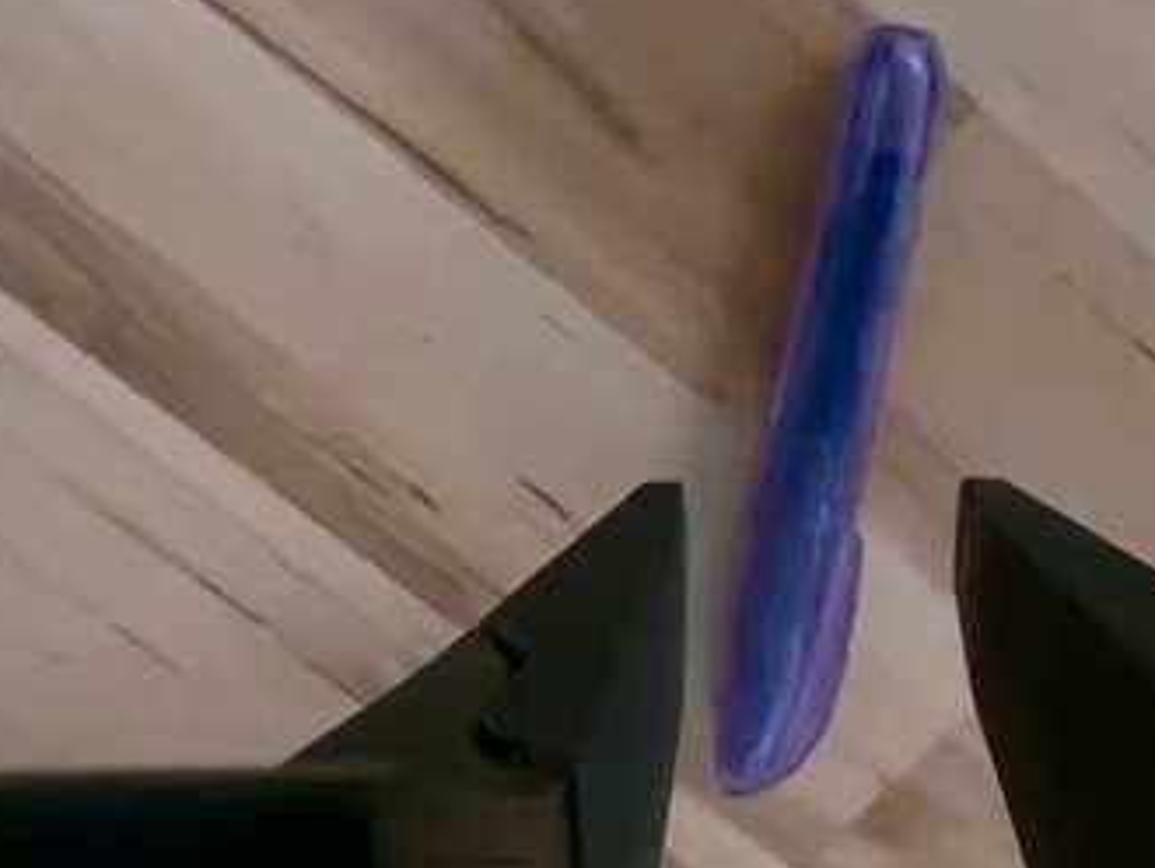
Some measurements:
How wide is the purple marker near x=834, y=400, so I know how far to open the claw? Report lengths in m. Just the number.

0.011

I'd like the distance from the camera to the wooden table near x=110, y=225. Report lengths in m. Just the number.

0.132

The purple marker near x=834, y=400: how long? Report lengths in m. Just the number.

0.092

